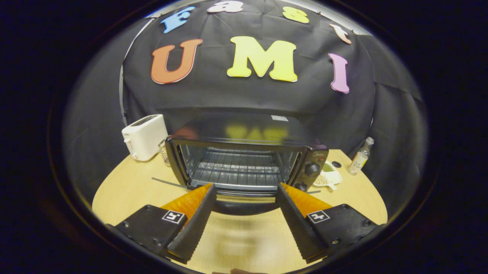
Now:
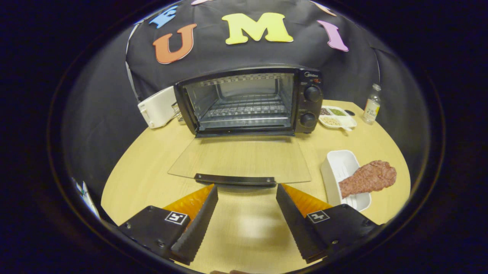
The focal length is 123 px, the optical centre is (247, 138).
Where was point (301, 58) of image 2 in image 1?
[300, 103]
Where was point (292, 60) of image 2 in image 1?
[290, 105]
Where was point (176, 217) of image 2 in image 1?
on the gripper
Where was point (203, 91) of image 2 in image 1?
[196, 145]
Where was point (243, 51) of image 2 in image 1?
[242, 87]
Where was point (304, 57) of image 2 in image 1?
[303, 102]
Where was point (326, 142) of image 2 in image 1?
hidden
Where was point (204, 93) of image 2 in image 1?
[197, 146]
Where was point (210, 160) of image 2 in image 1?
hidden
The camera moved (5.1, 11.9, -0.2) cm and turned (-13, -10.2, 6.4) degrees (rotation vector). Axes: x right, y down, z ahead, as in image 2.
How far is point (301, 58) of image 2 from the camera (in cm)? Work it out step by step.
Same point in image 1: (300, 103)
Lens distortion: too large to triangulate
Depth by eye ~ 45.3 cm
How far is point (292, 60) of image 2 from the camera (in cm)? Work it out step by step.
Same point in image 1: (290, 105)
Lens distortion: too large to triangulate
Depth by eye ~ 47.2 cm
